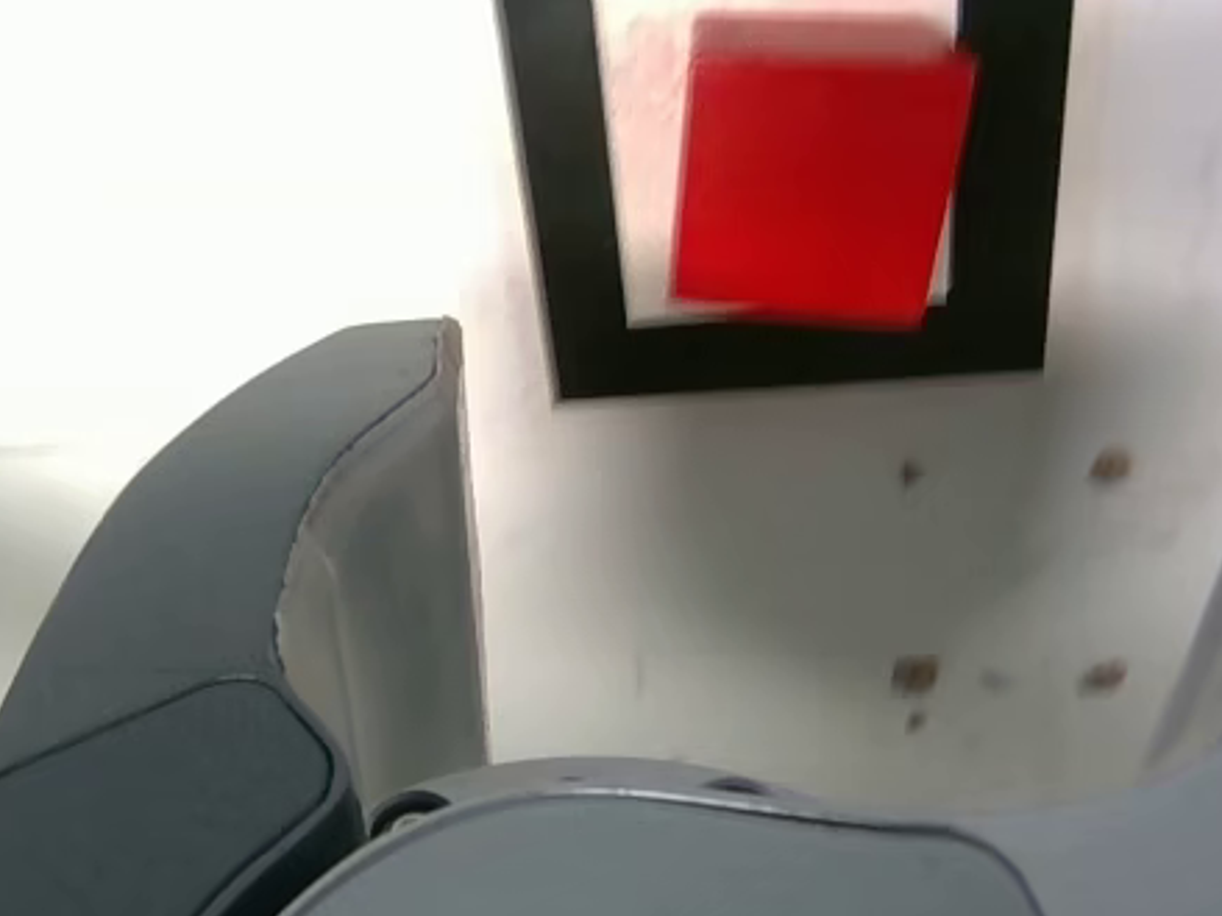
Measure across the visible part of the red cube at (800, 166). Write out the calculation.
Real size ~ 4.0 cm
Endpoints: (682, 156), (957, 180)
Apparent size = sqrt((957 - 682)**2 + (180 - 156)**2) = 276 px
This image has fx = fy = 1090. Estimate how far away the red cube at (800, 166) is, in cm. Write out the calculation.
Depth = focal length * real size / apparent size = 1090 * 4.0 / 276 = 15.8 cm
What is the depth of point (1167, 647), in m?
0.236
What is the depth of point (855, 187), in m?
0.163
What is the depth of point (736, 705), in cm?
26.8
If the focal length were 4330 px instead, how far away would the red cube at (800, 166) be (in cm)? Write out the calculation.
Depth = focal length * real size / apparent size = 4330 * 4.0 / 276 = 62.8 cm
